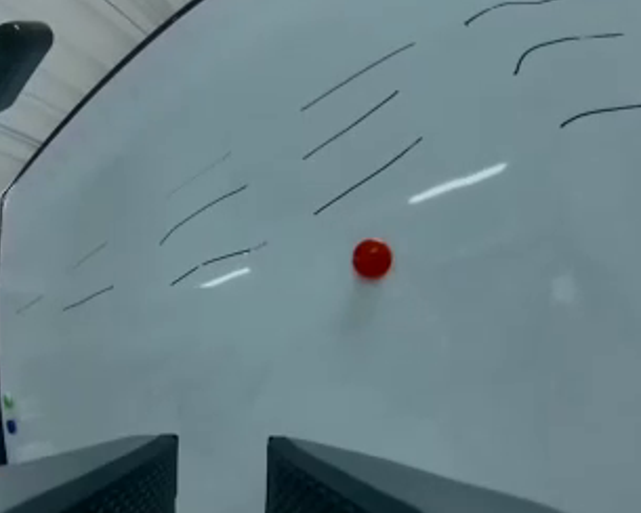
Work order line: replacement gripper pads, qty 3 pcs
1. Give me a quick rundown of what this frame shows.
A gripper's two dark jaws are at the bottom of the frame, facing a glossy white surface that has a small round red object and several thin black strokes on it.
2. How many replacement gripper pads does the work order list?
The work order lists 3 pcs.
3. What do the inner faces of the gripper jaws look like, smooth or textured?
They're textured, with a fine grid-like pattern.
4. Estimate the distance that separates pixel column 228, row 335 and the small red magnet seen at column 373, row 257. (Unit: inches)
5.9
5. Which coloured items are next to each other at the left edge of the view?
A small green item is right next to a small blue one.
